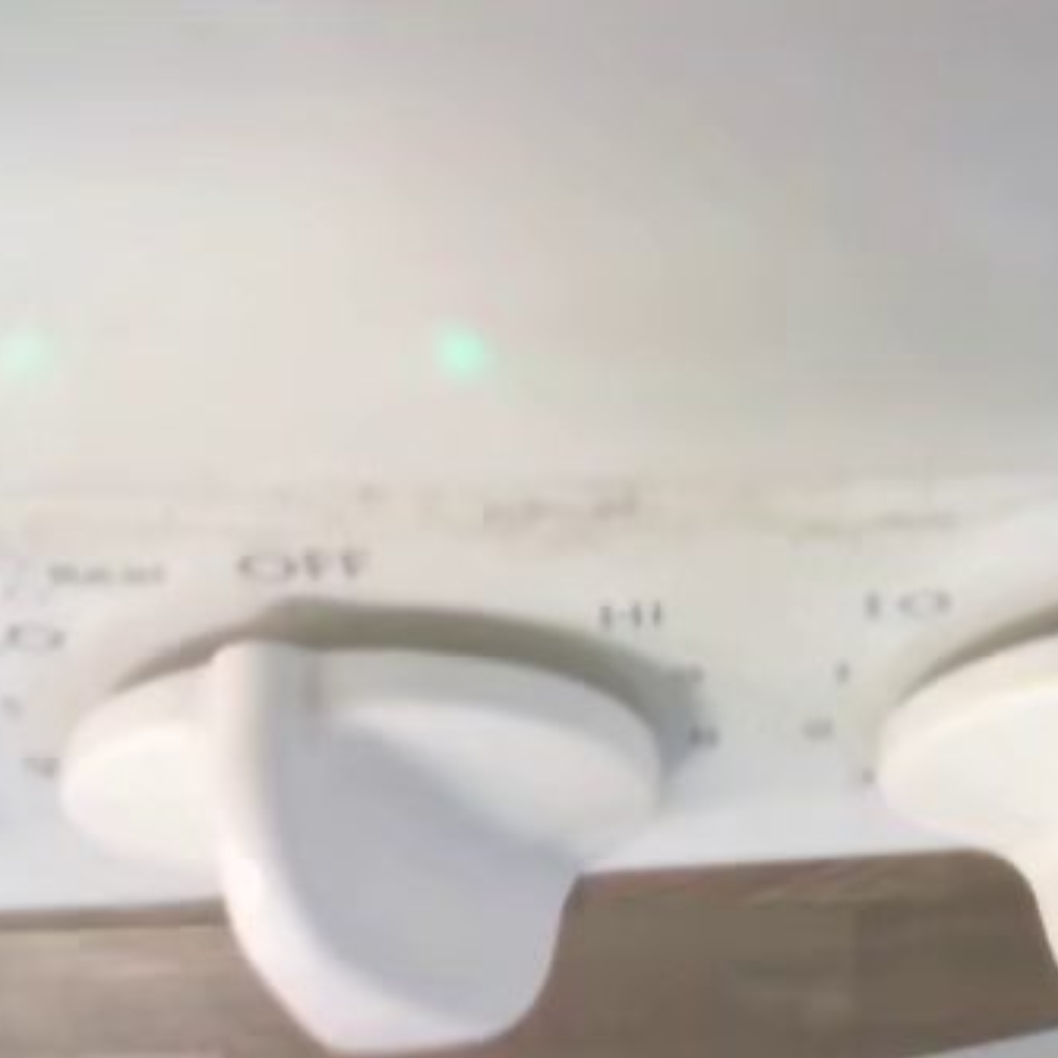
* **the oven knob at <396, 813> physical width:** 26 mm.
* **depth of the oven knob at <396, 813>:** 151 mm.
